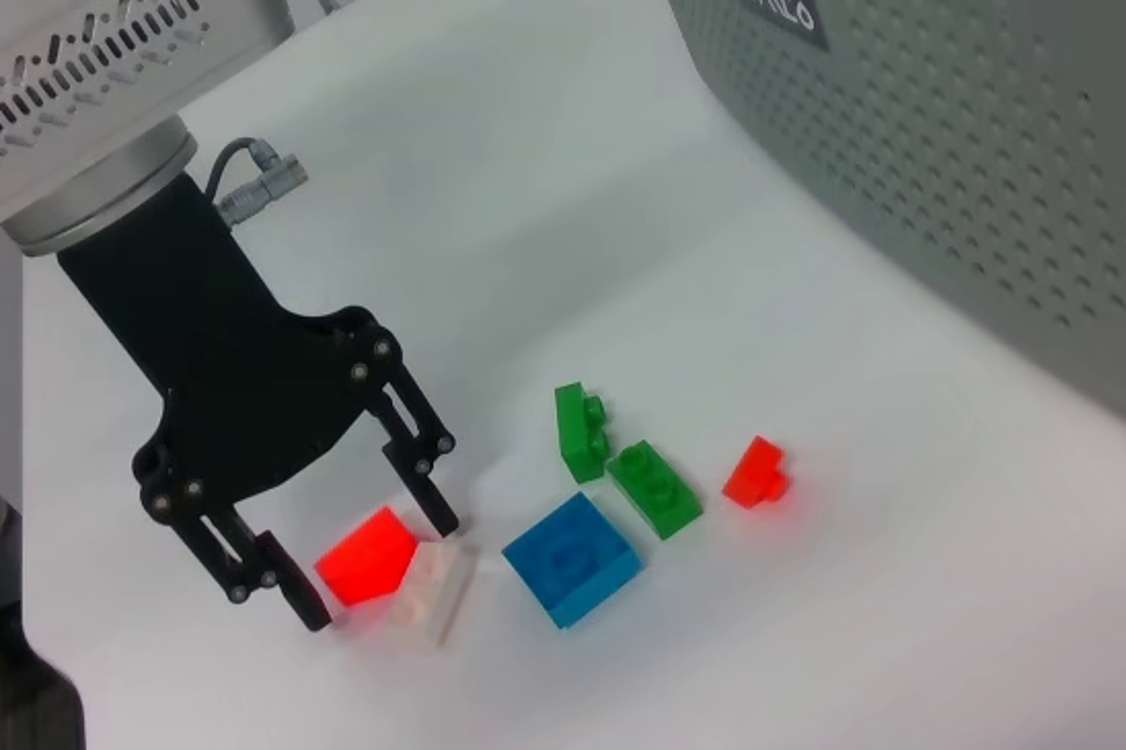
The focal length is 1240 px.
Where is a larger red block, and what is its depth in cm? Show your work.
Location: (366, 555)
Edges: (334, 593), (412, 530)
Size in pixels = sqrt((412 - 334)**2 + (593 - 530)**2) = 100 px
True size ~ 3.3 cm
Distance from the camera = focal length * true size / size in pixels = 1240 * 3.3 / 100 = 40.9 cm
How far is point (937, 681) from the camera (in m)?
0.313
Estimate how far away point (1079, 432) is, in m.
0.346
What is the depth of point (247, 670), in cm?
41.5
